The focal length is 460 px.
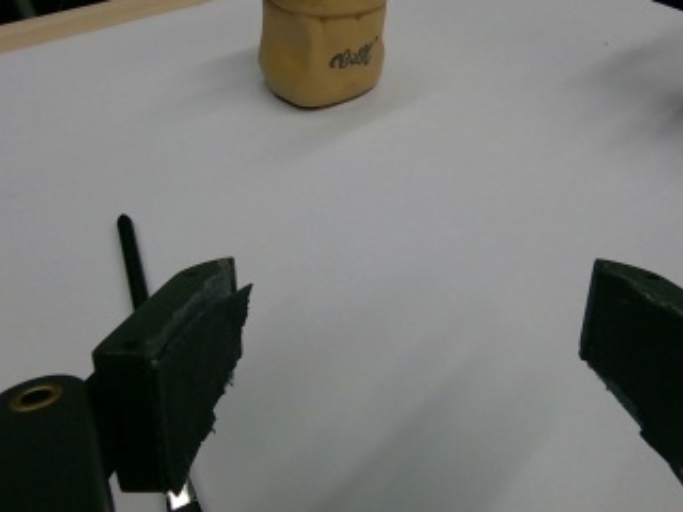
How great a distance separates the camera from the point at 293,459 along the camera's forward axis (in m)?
0.167

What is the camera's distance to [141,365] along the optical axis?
65 mm

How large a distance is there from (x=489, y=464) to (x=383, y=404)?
4.5 centimetres

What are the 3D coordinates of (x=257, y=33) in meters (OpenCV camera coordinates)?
(-0.067, -0.180, 0.377)

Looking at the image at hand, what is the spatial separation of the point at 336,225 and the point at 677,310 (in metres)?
0.183

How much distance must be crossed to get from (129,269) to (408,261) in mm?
130

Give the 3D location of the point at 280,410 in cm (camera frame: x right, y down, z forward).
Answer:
(-2.3, 5.9, 17.9)

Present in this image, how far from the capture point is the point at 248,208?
0.248m

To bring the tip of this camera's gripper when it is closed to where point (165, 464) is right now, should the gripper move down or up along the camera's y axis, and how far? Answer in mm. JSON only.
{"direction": "down", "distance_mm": 23}

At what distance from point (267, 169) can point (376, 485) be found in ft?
0.581

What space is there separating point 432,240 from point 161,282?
13.3 cm

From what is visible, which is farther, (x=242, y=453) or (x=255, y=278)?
(x=255, y=278)

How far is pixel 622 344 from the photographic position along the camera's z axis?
8.2 centimetres

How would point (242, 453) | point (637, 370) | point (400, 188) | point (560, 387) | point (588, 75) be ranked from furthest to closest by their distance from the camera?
point (588, 75)
point (400, 188)
point (560, 387)
point (242, 453)
point (637, 370)

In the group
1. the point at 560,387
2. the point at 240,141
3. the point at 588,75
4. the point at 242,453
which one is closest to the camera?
the point at 242,453

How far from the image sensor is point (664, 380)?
7.3cm

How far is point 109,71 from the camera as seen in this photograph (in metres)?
0.328

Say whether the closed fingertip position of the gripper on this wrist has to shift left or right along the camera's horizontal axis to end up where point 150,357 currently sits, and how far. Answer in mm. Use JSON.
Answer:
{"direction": "left", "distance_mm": 43}

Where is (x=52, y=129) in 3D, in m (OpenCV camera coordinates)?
(-0.171, -0.075, 0.284)

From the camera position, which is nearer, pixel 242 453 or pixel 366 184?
pixel 242 453

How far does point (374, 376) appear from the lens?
0.621 ft

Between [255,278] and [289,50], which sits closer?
[255,278]

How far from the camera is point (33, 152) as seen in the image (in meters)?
0.269

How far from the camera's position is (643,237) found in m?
0.247

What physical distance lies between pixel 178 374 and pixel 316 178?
8.08 inches

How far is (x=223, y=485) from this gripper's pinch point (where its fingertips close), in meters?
0.104

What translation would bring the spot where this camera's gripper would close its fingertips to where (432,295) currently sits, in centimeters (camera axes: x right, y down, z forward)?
(2.6, 1.1, 10.4)
